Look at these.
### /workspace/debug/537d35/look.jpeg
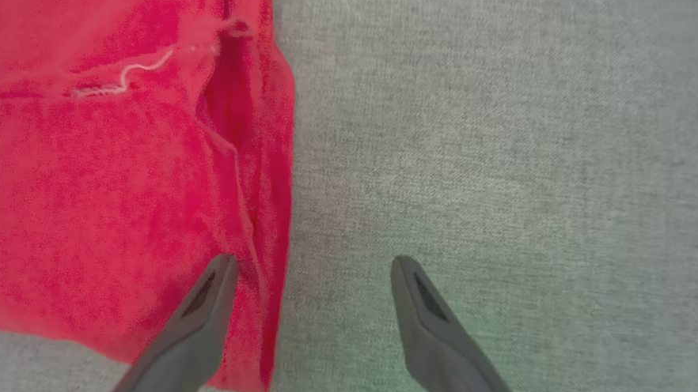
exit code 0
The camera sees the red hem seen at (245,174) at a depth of 126 millimetres.
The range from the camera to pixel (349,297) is 132 millimetres.
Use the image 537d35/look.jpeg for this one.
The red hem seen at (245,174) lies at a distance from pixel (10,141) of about 87 millimetres.
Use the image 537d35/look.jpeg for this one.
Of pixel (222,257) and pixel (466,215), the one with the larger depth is pixel (466,215).
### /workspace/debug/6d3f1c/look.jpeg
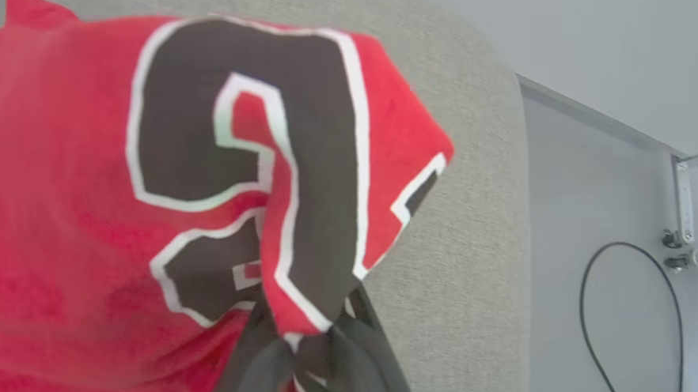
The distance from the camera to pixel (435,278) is 273 millimetres.
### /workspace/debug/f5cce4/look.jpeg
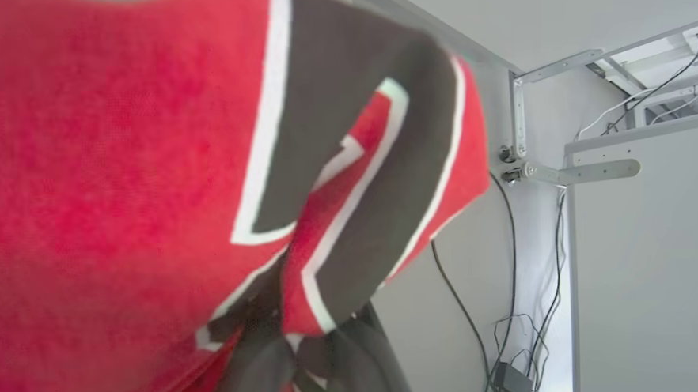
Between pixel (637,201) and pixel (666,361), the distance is 254 millimetres.
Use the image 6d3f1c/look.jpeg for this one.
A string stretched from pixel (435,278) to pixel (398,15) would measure 209 millimetres.
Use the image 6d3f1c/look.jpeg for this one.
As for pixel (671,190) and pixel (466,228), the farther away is pixel (671,190).
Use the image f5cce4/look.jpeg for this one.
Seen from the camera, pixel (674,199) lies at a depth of 652 millimetres.
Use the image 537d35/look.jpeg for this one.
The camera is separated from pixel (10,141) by 125 millimetres.
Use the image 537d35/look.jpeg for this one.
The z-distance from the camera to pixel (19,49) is 131 millimetres.
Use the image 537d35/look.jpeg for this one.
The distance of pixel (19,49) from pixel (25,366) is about 116 millimetres.
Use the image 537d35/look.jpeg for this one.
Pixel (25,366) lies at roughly 124 millimetres from the camera.
